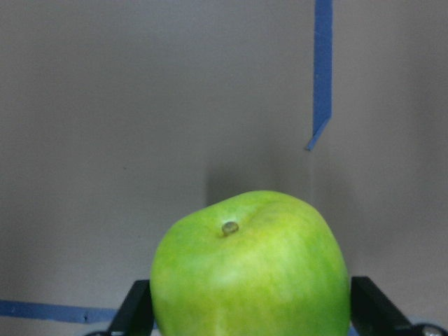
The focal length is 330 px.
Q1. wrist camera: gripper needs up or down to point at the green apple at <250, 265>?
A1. up

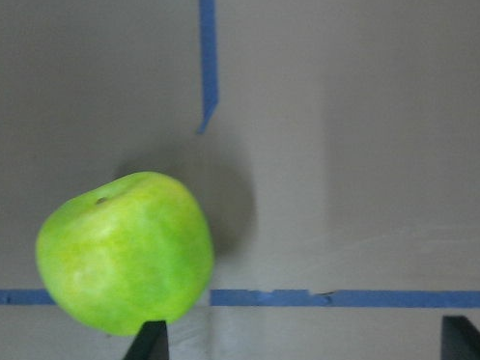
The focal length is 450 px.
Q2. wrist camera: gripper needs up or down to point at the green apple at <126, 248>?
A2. up

